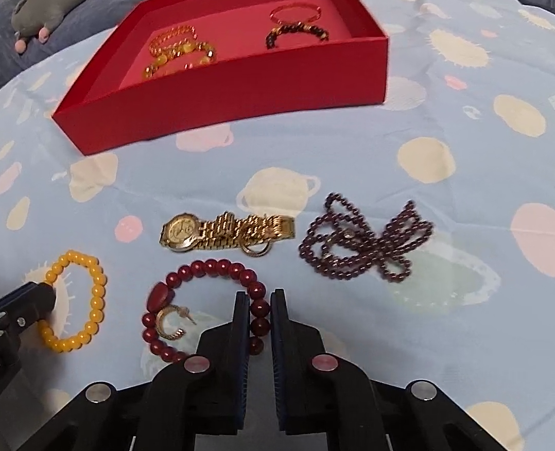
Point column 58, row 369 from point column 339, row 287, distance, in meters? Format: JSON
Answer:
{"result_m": 0.159}
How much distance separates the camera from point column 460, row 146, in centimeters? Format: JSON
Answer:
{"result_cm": 16.7}
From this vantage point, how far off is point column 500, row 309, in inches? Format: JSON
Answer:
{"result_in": 4.6}
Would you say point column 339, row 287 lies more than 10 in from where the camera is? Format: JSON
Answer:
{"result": false}
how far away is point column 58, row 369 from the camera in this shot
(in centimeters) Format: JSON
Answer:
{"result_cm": 13.5}
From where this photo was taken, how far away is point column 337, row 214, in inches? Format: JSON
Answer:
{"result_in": 6.1}
